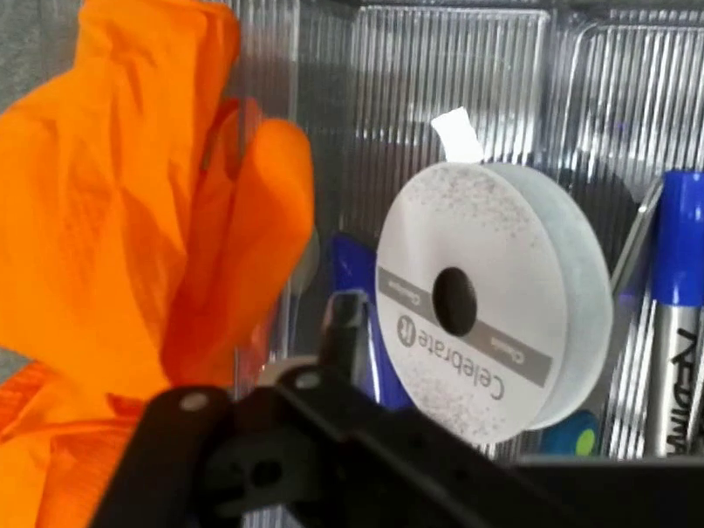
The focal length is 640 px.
Taking depth into account, the spot at pixel (102, 71) and the spot at pixel (158, 346) are 0.075 m apart.
Taking depth into account, the spot at pixel (485, 101) and the spot at pixel (267, 461) are 0.139 m apart.
Taking depth into account, the spot at pixel (418, 44) and the spot at pixel (582, 244) are 0.096 m apart.
In this image, the depth of the spot at pixel (102, 71) is roughly 0.170 m.
Relative to the camera, the spot at pixel (418, 44) sits at a depth of 0.213 m.
The spot at pixel (485, 101) is at a depth of 0.207 m.
